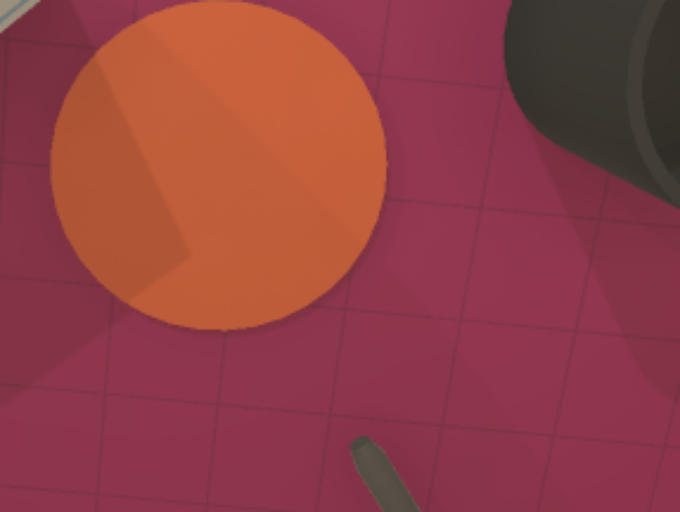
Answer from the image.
**Give me the range from the camera to the plug near 401,510. Give it in millimeters. Answer in JSON.**
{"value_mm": 308}

**Would the spot at pixel 240,150 be more than 200 millimeters from the camera in this shot? Answer in JSON.**
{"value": true}

**How far from the camera would you say the spot at pixel 560,36 is, in millimeters? Answer in JSON.**
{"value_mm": 236}

**What's the distance to the coaster near 219,164 from the camera position, in millimeters? Answer in JSON.**
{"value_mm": 275}

